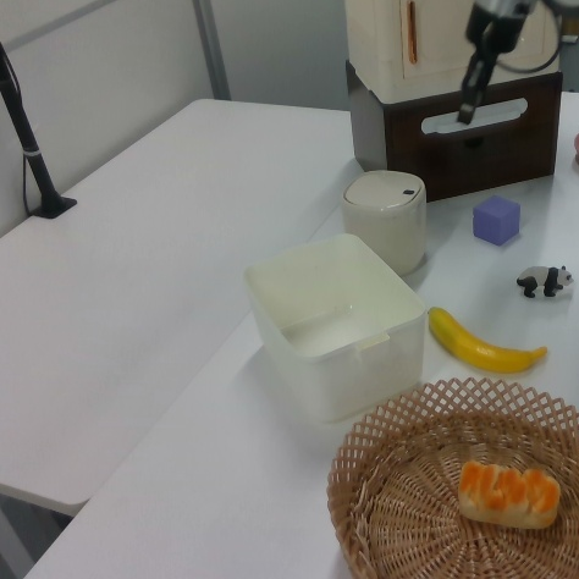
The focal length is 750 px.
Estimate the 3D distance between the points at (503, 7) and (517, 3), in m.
0.02
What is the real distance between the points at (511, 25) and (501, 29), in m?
0.01
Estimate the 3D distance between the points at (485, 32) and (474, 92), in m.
0.08
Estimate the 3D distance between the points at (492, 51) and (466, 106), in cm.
10.6
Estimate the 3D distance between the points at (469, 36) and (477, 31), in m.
0.02
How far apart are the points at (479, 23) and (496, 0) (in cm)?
4.4
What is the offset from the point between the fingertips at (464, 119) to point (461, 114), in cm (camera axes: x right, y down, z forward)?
-0.7, -0.3, -1.9
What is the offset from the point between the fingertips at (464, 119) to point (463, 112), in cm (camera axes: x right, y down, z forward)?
-0.4, -0.4, -2.2
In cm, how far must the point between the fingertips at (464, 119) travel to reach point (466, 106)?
3.2
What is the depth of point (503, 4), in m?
0.96
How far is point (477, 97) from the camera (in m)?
1.04
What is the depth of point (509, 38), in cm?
100.1
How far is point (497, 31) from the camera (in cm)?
98.8
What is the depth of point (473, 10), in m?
1.00
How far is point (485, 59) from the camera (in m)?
1.02
